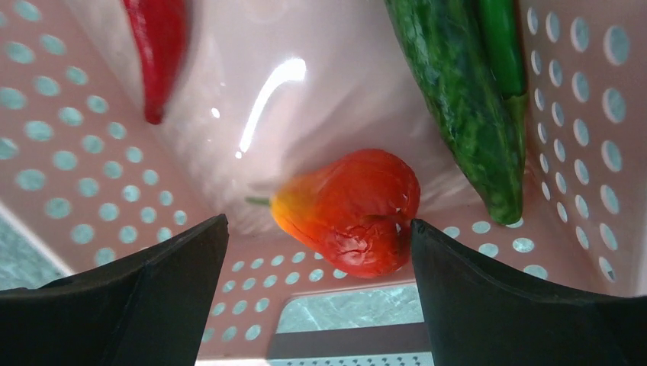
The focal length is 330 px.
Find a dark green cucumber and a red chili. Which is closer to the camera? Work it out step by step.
Dark green cucumber: at (434, 23), depth ≈ 11.5 cm
Red chili: at (158, 17), depth ≈ 13.7 cm
Depths: 11.5 < 13.7
Closer: dark green cucumber
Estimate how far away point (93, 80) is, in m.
0.16
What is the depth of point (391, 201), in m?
0.14
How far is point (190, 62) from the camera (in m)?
0.17
